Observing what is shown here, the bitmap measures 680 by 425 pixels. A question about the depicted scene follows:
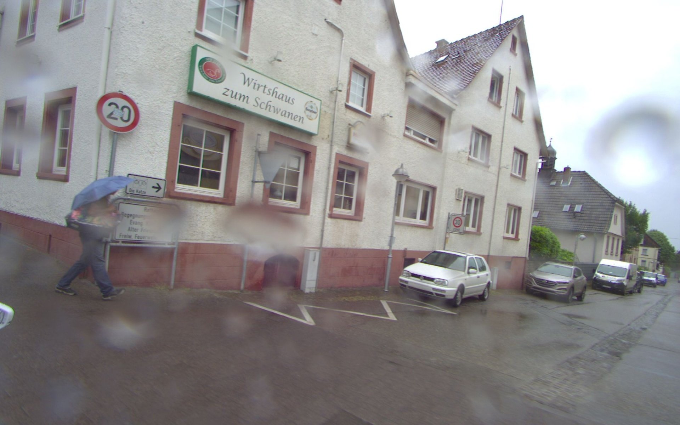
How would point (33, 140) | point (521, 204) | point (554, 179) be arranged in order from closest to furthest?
point (33, 140) → point (521, 204) → point (554, 179)

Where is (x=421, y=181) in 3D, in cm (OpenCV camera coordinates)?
(277, -135, 1211)

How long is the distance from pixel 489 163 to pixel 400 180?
703cm

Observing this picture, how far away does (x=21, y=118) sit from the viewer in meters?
8.02

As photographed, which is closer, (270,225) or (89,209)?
(89,209)

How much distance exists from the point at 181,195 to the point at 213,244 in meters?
1.10

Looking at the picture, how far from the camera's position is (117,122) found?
5322mm

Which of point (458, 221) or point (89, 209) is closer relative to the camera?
point (89, 209)

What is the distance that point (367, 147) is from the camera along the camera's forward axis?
965 cm

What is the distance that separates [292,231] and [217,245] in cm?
181

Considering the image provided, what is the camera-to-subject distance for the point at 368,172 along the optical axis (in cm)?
994

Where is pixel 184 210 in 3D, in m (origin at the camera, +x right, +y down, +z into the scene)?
(-2.83, -0.19, 6.30)

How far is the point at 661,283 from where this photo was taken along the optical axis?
187 ft

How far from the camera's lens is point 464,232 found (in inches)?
490

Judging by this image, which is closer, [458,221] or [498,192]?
[458,221]

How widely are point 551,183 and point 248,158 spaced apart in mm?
38807

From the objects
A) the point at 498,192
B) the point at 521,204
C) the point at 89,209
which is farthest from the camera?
the point at 521,204

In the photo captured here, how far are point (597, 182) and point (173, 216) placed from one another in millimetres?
39797

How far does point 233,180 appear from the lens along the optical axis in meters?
6.99

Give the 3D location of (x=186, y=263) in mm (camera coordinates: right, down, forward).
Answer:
(-2842, 731, 6387)

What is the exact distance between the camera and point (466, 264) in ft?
33.4

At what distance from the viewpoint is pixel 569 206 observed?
1517 inches

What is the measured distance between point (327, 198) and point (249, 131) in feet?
8.32
